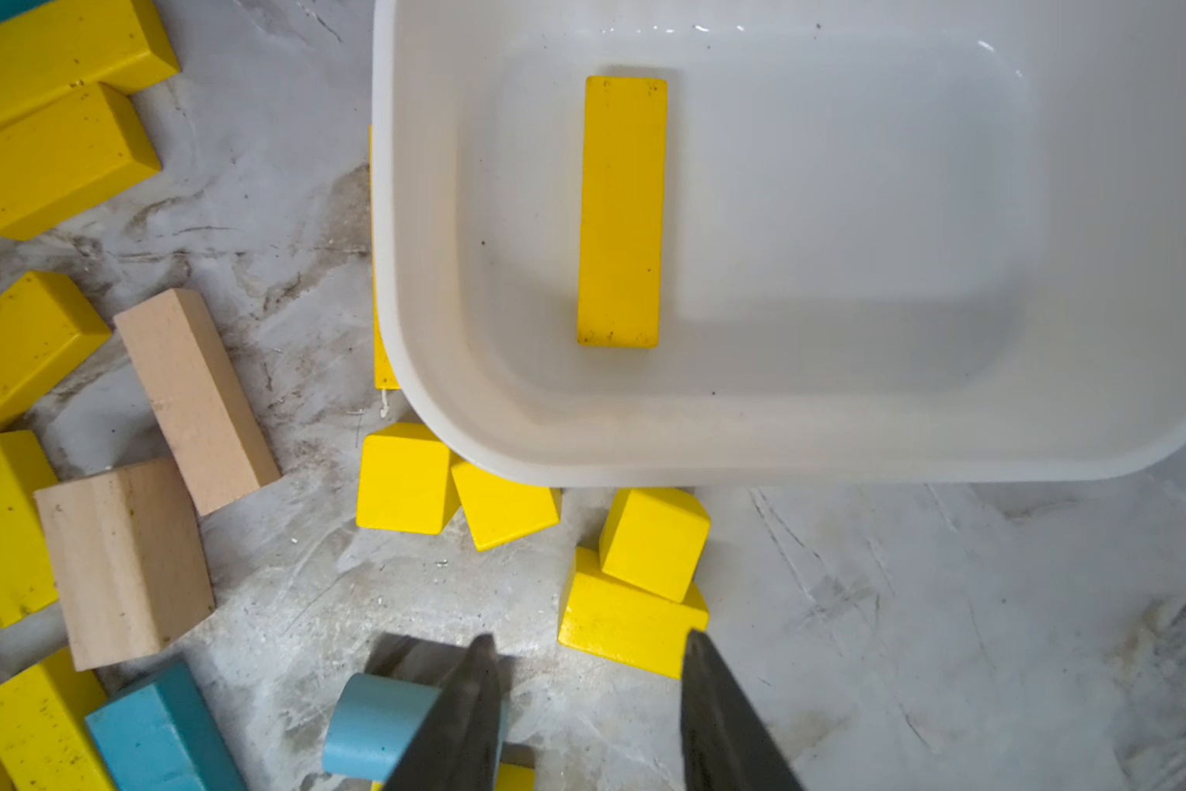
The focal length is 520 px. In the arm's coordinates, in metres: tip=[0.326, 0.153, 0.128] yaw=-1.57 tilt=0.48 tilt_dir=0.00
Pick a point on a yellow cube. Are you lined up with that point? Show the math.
Yellow cube: pixel (656, 543)
Going straight down, the gripper lands at: (593, 508)
Offset right in the image ≈ 0.021 m
Offset up in the image ≈ -0.004 m
Image right, in the arm's axes = (cos(yaw), sin(yaw)) = (cos(-1.57), sin(-1.57)) = (0.001, -1.000)
Image up, in the arm's axes = (-sin(yaw), cos(yaw)) = (1.000, 0.001)
Move = offset right · image right + offset up · image up = 0.021 · (0.001, -1.000) + (-0.004) · (1.000, 0.001) = (-0.004, -0.021) m
Target = tip + move = (0.326, 0.153) + (-0.004, -0.021) = (0.322, 0.132) m
Distance to move = √((-0.004)² + (-0.021)²) = 0.021 m
Lined up (within 0.02 m)? 0.021 ≥ 0.02, so no
